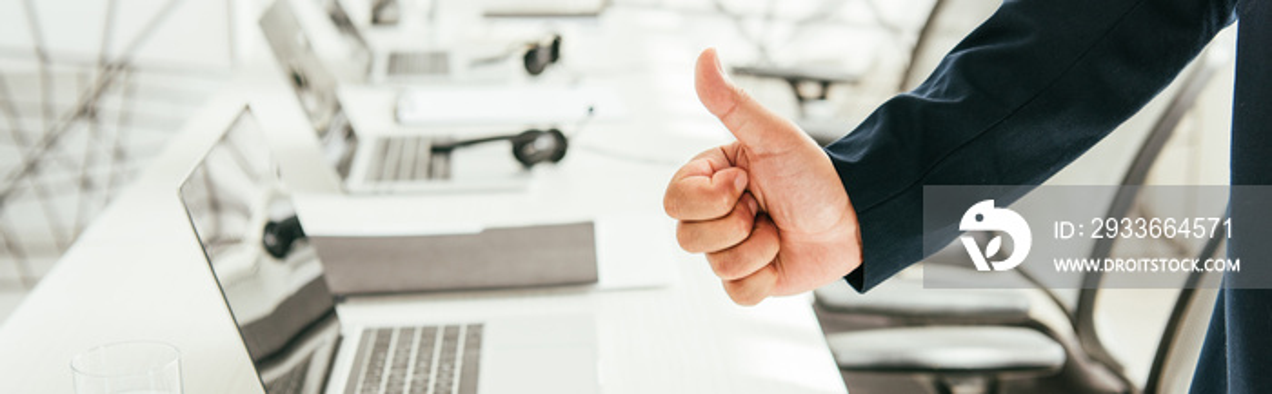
Operator: Given the surface at x=93, y=78 and the surface at x=1271, y=338, return the one farther from the camera.
A) the surface at x=93, y=78
B) the surface at x=1271, y=338
Robot: A
Operator: Given the surface at x=102, y=53 and the surface at x=386, y=249, return the one farther from the camera.
A) the surface at x=386, y=249
B) the surface at x=102, y=53
Robot: B
Operator: How far is the headset at pixel x=522, y=146 from me, looking through this camera?
A) 290 centimetres
B) 197 centimetres
Robot: B
Operator: Compute the norm of the vector from the headset at pixel x=522, y=146 to the surface at x=93, y=78.
A) 35 centimetres
B) 94 centimetres
C) 57 centimetres
Robot: C
Operator: What's the distance between the surface at x=1271, y=338 and the surface at x=386, y=249?
A) 85 centimetres
B) 39 centimetres
Robot: A
